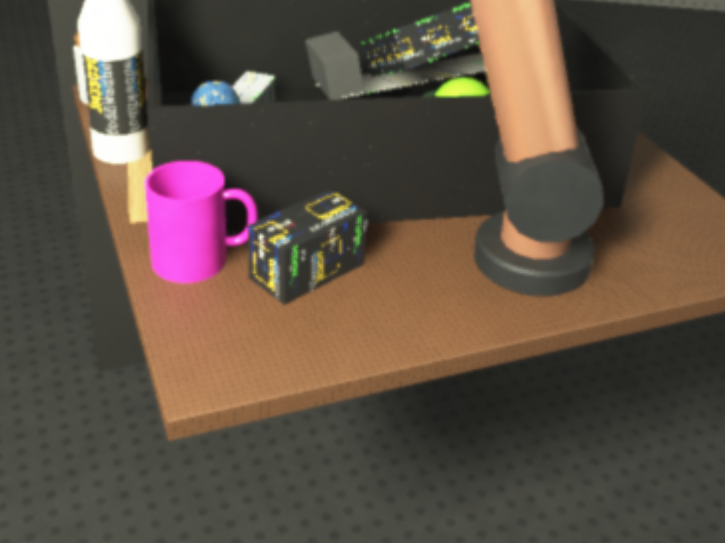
From where this photo was taken, how far away is the bottle at (112,60) in centimeters? No need to be exact. 119
From where this photo was taken, how far away is the surface at (176,142) in centimeters? No need to be exact. 108
From where this photo was taken, how far away is the box at (306,246) in centimeters? No need to be exact. 103
From where this photo was taken, how far away is the block at (334,66) in centimeters? No need to be exact. 122
From where this photo was taken, how far away is the mug at (190,224) in centimeters? No need to be exact. 103
From where this photo was taken, how far away is the surface at (230,14) in centimeters? No need to be exact. 140
State how much farther from the camera the surface at (136,70) is than the surface at (338,236). (Unit: centimeters) No need to be exact. 16
Quick one: depth of the surface at (242,356) in centimeters? No need to be exact. 98
